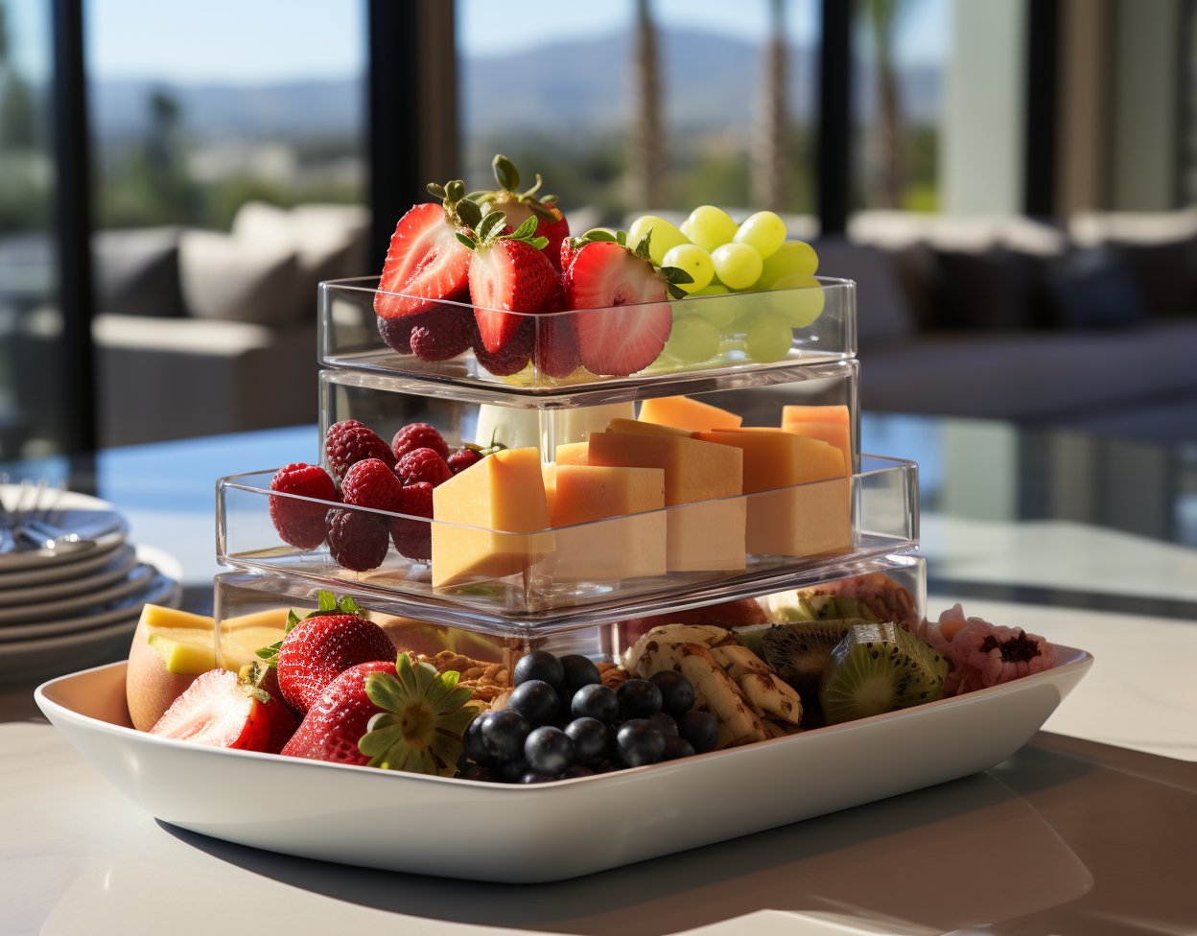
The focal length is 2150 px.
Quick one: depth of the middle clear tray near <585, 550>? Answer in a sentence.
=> It's roughly 0.712 m from the lens.
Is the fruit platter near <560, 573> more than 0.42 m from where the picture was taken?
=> yep
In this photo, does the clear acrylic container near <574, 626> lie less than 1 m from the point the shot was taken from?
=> yep
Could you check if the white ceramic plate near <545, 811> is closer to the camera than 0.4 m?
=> nope
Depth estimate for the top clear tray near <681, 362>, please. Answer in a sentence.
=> Its depth is about 0.758 m.
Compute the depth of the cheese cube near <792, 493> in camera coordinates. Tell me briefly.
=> Looks like 0.761 m.
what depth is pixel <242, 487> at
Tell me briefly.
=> Estimated at 0.773 m.
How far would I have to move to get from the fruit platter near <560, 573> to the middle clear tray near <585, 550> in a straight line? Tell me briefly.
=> Straight line: 0.012 m.
